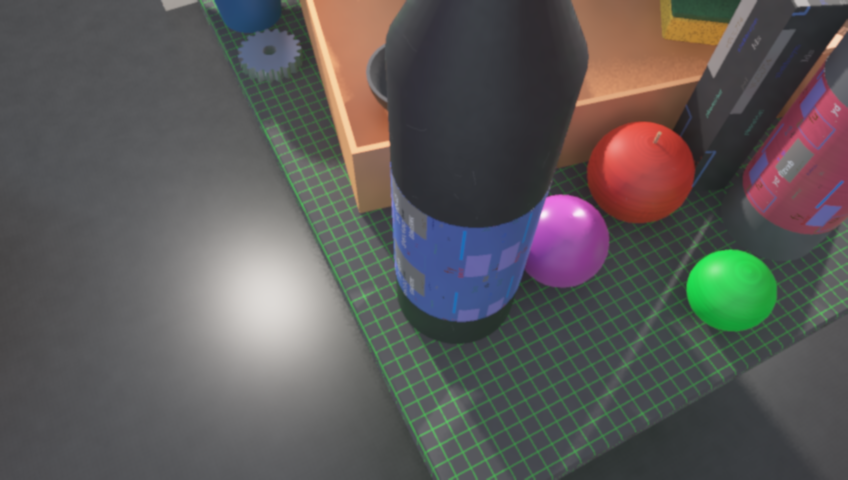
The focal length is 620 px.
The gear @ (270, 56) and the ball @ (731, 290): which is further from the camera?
the gear

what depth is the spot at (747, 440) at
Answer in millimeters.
1220 mm

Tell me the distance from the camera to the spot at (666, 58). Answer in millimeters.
596 mm

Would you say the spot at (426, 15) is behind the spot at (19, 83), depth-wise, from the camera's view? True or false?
false

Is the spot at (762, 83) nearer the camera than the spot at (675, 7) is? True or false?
true

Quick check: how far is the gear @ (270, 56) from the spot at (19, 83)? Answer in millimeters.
1478 mm

